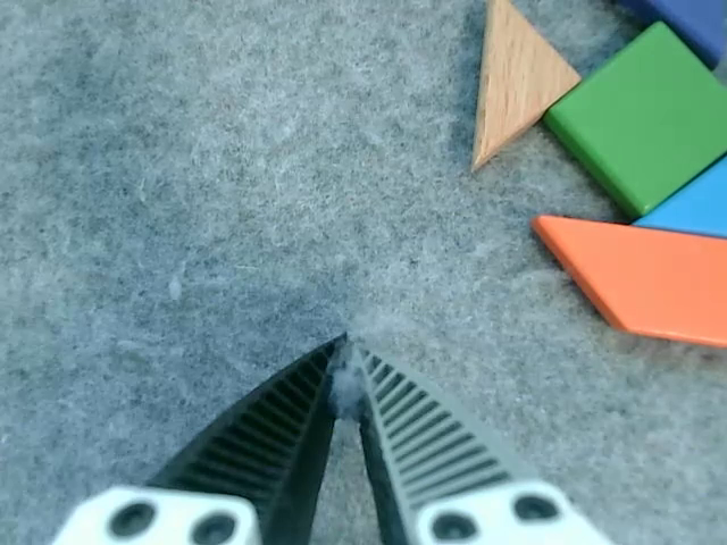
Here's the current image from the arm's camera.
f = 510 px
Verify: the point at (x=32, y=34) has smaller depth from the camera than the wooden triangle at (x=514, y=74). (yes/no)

No.

